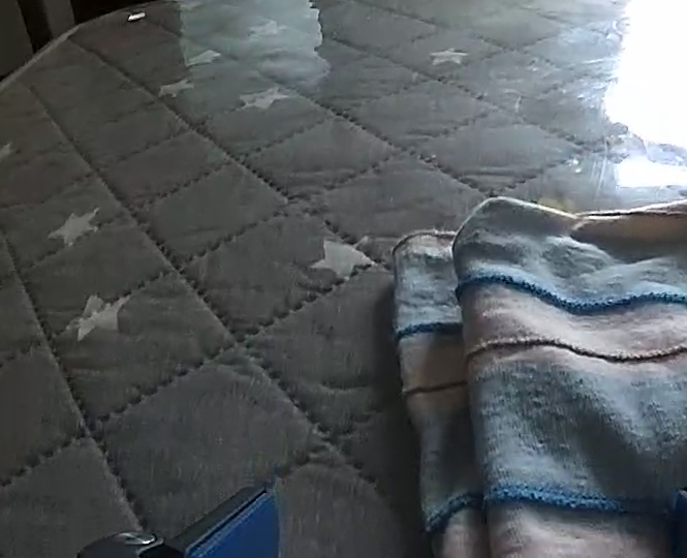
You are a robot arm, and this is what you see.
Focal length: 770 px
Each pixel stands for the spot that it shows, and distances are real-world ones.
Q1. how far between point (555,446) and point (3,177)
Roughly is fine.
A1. 0.32 meters

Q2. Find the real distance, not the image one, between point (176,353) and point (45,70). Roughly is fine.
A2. 0.36 meters

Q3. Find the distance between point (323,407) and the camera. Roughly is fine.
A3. 0.21 meters

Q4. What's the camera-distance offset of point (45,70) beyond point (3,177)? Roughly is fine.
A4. 0.14 meters

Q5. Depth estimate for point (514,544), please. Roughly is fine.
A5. 0.14 meters

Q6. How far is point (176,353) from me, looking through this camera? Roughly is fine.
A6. 0.24 meters

